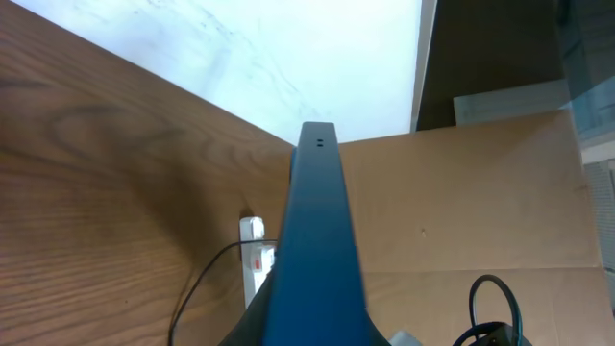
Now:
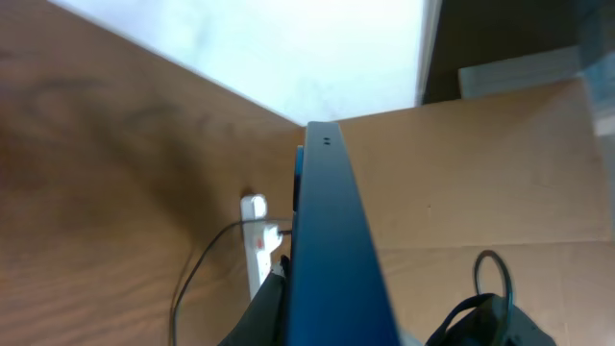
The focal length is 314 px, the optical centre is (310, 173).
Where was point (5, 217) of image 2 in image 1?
[23, 234]
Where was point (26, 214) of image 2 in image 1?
[42, 232]
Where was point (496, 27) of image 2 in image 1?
[485, 62]
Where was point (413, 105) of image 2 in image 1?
[408, 131]
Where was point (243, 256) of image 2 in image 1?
[240, 276]
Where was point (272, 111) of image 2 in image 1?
[272, 135]
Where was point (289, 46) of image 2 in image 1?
[291, 77]
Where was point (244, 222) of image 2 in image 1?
[242, 243]
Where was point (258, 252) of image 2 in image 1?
[255, 272]
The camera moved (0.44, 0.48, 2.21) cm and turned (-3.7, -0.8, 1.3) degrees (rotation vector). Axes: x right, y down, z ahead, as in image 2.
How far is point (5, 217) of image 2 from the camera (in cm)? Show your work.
Match in image 1: (23, 234)
Lens distortion: small
Corrected for the turn = (23, 234) rotated by (3.7, 0.8, -1.3) degrees = (35, 219)
Disparity in x = 35 - 5 = 30 px
Pixels from centre = 35 - 310 = -275 px
Depth = (focal length · move right - pixels from centre · move ahead) / disparity = (314 · 0.44 - (-275) · 2.21) / 30 = (138.16 - (-607.75)) / 30 = 745.91 / 30 = 24.9 cm
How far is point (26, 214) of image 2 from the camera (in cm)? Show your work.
Match in image 1: (42, 232)
Lens distortion: small
Corrected for the turn = (42, 232) rotated by (3.7, 0.8, -1.3) degrees = (53, 217)
Disparity in x = 53 - 26 = 27 px
Pixels from centre = 53 - 310 = -257 px
Depth = (focal length · move right - pixels from centre · move ahead) / disparity = (314 · 0.44 - (-257) · 2.21) / 27 = (138.16 - (-567.97)) / 27 = 706.13 / 27 = 26.2 cm
